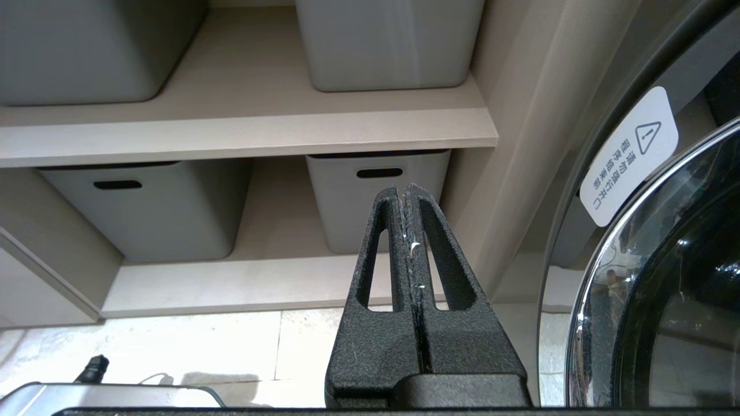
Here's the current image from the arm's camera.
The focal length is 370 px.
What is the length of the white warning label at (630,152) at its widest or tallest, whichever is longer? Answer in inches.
My estimate is 3.3 inches.
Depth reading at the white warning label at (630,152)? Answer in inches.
8.6 inches.
